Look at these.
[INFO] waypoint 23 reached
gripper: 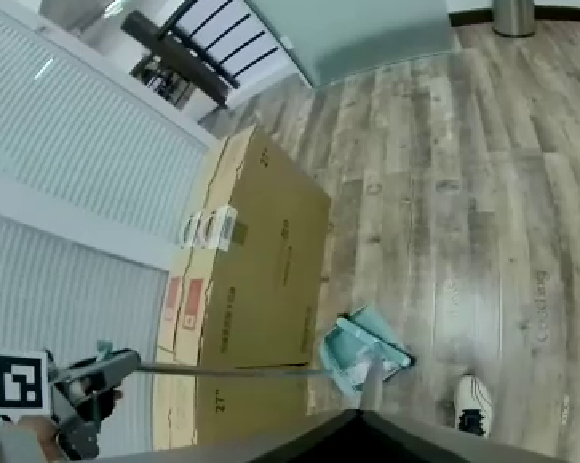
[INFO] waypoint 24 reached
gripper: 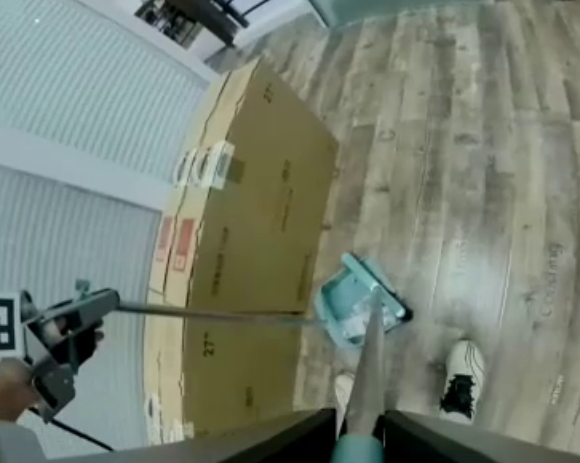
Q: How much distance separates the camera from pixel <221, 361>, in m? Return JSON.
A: {"answer_m": 0.571}
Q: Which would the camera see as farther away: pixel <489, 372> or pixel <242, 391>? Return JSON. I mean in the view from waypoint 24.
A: {"answer": "pixel <242, 391>"}
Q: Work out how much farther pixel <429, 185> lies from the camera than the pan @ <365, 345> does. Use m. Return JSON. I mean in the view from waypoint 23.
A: {"answer_m": 0.109}
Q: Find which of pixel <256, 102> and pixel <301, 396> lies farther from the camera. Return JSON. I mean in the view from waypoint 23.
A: {"answer": "pixel <256, 102>"}
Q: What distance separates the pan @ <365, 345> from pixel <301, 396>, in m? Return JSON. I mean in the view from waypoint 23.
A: {"answer_m": 0.300}
